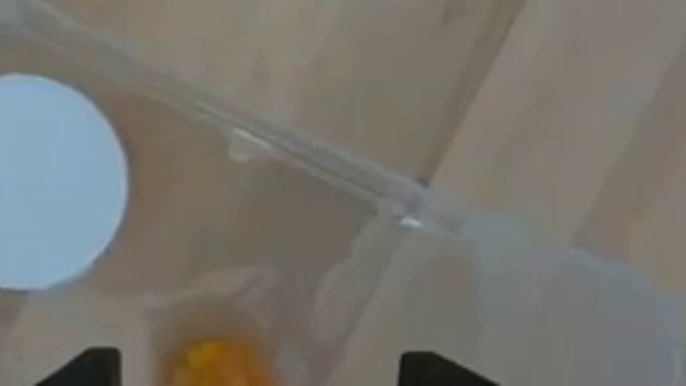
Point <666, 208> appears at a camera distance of 27.3 cm.
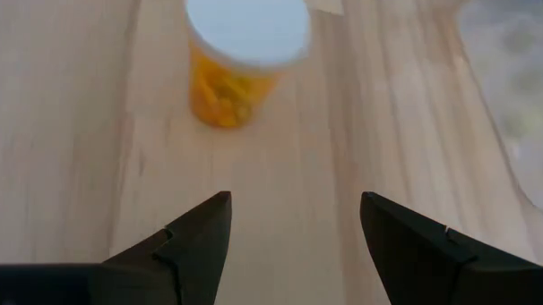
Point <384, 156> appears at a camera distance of 18.1 cm.
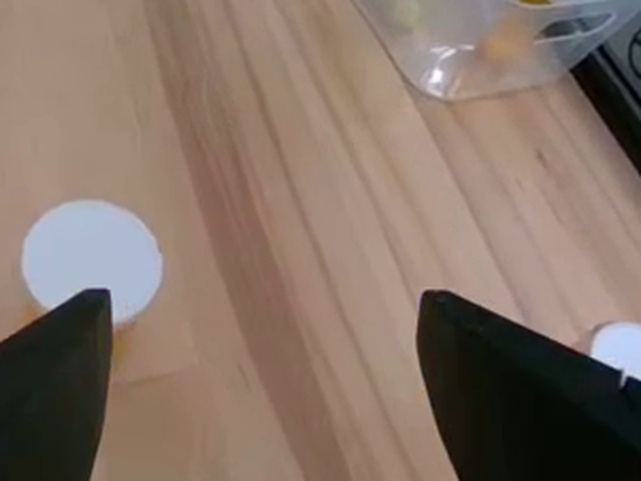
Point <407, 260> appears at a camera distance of 34.6 cm.
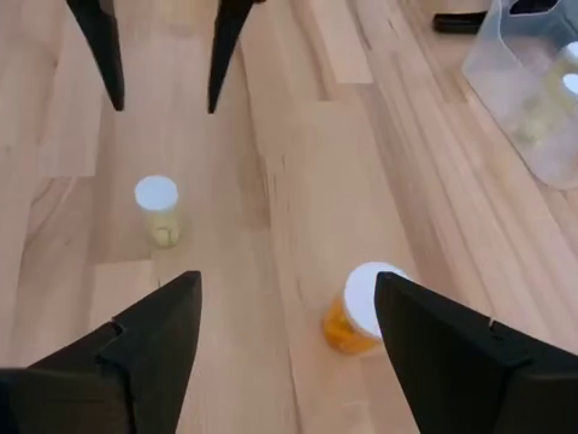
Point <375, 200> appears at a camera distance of 34.4 cm.
